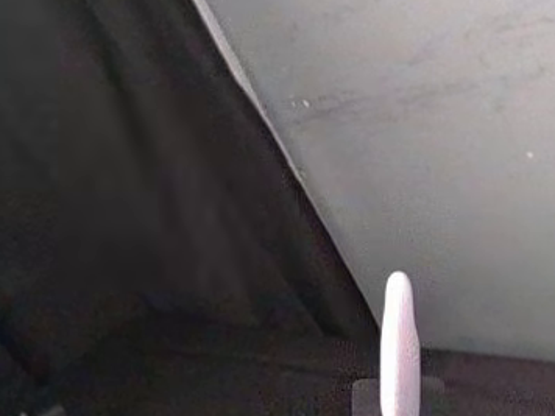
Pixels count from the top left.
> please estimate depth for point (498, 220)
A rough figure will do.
Approximately 79 centimetres.
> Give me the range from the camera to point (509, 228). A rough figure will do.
Approximately 79 centimetres.
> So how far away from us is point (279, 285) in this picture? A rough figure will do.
Approximately 104 centimetres.
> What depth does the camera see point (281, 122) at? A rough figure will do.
Approximately 97 centimetres.
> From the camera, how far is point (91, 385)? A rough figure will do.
Approximately 85 centimetres.
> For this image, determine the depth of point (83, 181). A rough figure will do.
Approximately 92 centimetres.
